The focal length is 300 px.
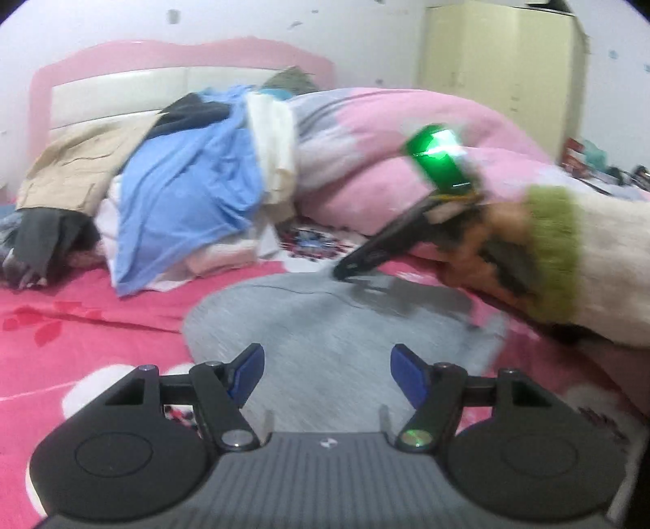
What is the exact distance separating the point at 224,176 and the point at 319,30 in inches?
52.02

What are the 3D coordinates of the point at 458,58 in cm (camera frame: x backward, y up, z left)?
(-128.6, 126.2, -74.9)

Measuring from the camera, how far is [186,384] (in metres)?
0.083

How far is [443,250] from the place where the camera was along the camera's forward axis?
0.864 feet

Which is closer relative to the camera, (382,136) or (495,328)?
(495,328)

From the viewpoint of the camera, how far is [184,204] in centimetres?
35.6

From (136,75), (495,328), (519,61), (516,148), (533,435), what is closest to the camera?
(533,435)

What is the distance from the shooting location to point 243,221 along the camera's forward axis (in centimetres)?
40.2

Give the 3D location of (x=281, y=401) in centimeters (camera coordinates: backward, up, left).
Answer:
(-20.8, -8.8, 3.3)

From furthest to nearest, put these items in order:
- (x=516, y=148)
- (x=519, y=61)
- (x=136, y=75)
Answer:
(x=519, y=61) → (x=136, y=75) → (x=516, y=148)

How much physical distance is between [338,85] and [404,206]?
1296mm

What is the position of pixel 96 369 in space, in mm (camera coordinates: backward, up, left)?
(-230, -89, 228)

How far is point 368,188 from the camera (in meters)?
0.463

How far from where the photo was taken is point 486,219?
0.767 feet

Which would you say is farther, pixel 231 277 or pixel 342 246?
pixel 342 246

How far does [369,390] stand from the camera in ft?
0.715

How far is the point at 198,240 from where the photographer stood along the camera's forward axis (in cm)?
36.0

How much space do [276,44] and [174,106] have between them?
0.942 metres

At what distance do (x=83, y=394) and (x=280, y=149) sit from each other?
41.9cm

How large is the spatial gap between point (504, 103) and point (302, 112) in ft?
4.432

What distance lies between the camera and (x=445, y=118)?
0.450 m

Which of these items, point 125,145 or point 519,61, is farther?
point 519,61

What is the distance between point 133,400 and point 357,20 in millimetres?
1844
